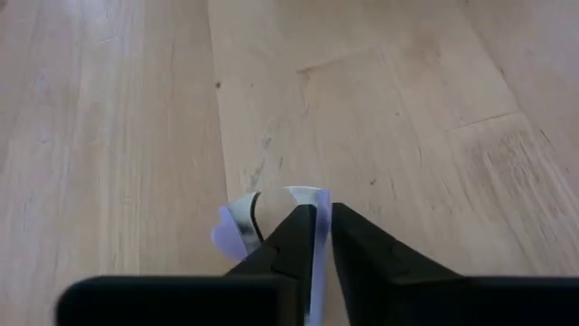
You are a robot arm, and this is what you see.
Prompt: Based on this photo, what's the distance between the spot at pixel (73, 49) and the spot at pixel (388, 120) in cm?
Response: A straight line from the spot at pixel (73, 49) to the spot at pixel (388, 120) would be 22.2 centimetres long.

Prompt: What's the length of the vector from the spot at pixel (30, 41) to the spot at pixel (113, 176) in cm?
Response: Going straight from the spot at pixel (30, 41) to the spot at pixel (113, 176) covers 15.5 centimetres.

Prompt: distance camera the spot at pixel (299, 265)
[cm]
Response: The spot at pixel (299, 265) is at a depth of 6.3 centimetres.

